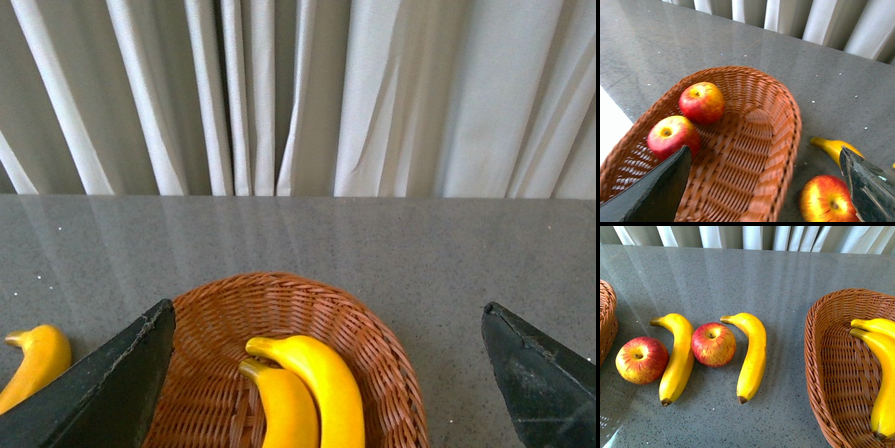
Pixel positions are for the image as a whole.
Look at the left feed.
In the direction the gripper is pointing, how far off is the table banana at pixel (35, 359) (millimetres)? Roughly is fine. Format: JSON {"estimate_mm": 151}
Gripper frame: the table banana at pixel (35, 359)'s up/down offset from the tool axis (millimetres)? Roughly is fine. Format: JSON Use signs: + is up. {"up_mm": -198}
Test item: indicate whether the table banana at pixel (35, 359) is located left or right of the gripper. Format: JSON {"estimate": "left"}
